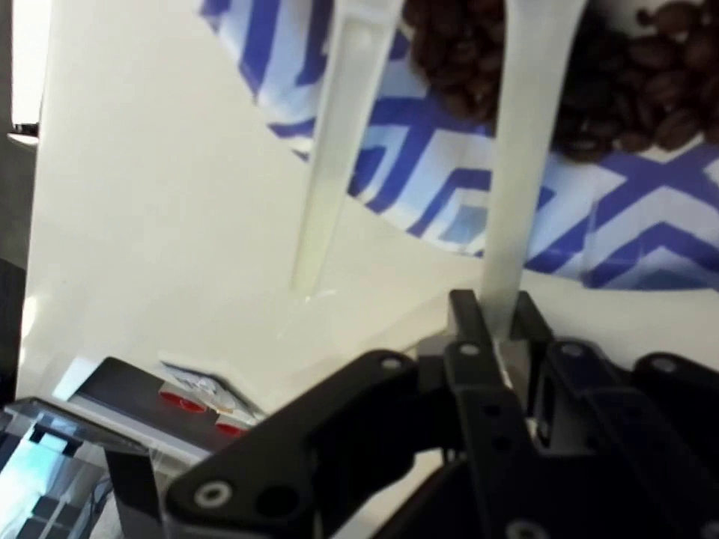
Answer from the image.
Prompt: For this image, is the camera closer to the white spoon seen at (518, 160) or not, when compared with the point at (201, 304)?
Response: yes

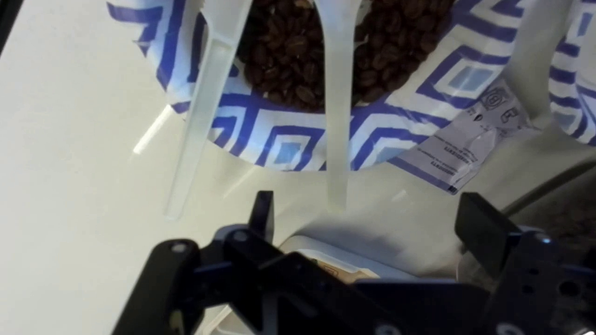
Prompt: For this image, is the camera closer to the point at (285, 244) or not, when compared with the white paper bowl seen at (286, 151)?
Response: no

